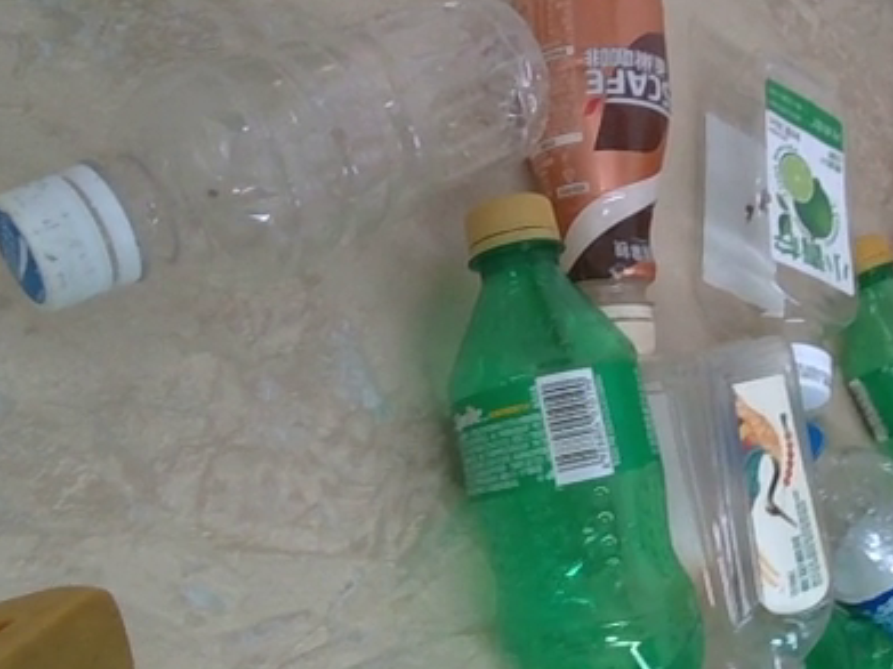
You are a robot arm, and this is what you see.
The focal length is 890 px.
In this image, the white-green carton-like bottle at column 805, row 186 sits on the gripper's right.
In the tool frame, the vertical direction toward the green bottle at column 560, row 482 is down.
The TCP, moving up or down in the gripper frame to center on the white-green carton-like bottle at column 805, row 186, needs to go 0.06 m down.
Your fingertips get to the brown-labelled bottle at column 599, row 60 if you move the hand 0.01 m to the right, 0.01 m up and 0.25 m forward.
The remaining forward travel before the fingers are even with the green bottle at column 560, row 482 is 0.13 m.
